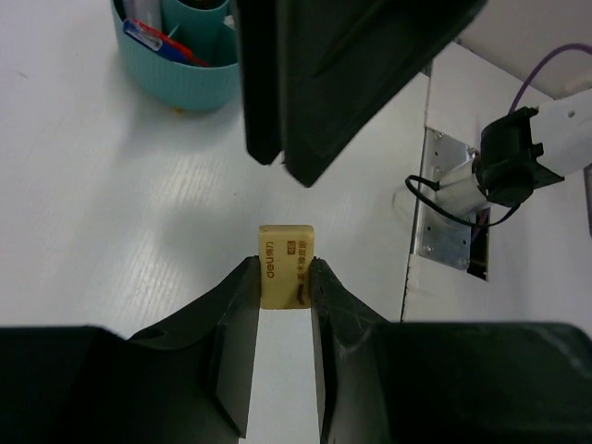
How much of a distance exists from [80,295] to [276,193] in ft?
0.74

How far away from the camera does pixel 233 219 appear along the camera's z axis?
40.5cm

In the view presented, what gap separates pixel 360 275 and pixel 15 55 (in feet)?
1.45

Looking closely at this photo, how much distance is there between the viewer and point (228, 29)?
360 mm

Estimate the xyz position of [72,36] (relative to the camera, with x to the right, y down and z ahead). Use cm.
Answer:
(-25.1, -20.6, 39.7)

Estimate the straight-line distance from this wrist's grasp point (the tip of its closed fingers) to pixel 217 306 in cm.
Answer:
5.8

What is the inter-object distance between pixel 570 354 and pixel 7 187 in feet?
1.40

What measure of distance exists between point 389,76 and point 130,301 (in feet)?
1.06

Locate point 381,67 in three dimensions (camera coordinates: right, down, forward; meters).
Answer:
(0.027, -0.050, 0.117)

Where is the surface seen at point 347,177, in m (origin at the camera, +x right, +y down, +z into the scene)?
(0.063, -0.059, 0.475)

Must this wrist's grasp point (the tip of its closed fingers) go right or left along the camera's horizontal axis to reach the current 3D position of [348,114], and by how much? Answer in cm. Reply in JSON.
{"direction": "right", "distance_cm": 2.3}

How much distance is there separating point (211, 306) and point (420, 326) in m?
0.07

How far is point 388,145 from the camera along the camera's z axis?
1.691 ft

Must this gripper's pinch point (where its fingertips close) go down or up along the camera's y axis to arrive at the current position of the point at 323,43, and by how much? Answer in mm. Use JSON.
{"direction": "up", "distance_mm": 74}

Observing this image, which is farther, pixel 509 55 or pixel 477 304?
pixel 509 55

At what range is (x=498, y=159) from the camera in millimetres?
390

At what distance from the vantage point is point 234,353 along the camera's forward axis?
92mm

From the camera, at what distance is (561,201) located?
0.61 m

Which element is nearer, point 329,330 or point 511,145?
point 329,330

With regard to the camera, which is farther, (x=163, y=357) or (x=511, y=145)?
(x=511, y=145)

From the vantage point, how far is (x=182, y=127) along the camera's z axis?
414 millimetres

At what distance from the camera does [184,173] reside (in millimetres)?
400

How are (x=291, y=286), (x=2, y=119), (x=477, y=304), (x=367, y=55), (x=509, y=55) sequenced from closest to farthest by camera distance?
(x=367, y=55), (x=291, y=286), (x=2, y=119), (x=477, y=304), (x=509, y=55)

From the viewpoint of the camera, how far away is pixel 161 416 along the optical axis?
0.176 feet

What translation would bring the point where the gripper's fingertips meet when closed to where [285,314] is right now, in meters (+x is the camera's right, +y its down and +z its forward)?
(-0.009, 0.082, 0.246)

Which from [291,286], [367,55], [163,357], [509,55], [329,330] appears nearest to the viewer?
[163,357]

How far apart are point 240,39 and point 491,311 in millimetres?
486
